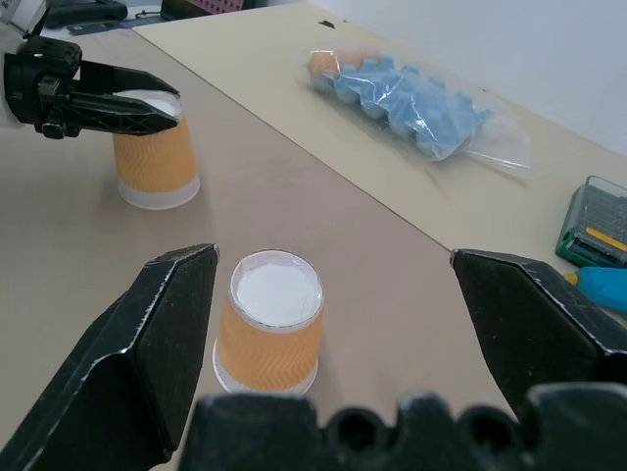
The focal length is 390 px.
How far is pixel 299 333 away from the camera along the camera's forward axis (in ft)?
0.65

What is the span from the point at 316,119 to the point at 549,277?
465 millimetres

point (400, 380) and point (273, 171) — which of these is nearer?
point (400, 380)

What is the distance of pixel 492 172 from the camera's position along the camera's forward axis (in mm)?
485

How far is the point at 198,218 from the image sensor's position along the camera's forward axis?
34.3 cm

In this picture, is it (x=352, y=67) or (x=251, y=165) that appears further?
(x=352, y=67)

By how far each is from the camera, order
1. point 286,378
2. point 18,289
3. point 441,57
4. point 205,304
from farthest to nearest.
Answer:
point 441,57, point 18,289, point 286,378, point 205,304

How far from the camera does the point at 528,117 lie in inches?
24.45

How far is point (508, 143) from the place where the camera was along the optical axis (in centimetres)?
52.8

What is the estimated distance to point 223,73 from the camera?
554mm

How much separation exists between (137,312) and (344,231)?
31.1 cm

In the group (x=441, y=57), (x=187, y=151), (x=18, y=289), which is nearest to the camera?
(x=18, y=289)

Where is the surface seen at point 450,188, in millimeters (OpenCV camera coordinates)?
(158, -51, 447)

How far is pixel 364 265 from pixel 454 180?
0.628 feet

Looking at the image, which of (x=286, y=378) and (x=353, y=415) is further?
(x=286, y=378)

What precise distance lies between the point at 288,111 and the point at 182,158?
218 mm

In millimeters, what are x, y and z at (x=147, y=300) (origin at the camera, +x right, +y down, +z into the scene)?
(-28, 11, 65)

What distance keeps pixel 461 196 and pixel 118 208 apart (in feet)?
1.16

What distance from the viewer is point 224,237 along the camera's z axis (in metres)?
0.33

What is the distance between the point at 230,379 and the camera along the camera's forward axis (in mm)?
236

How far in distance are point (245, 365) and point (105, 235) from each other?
174 mm

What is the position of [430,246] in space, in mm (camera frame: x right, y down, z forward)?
(114, 13, 374)

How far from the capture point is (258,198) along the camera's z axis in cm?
37.7
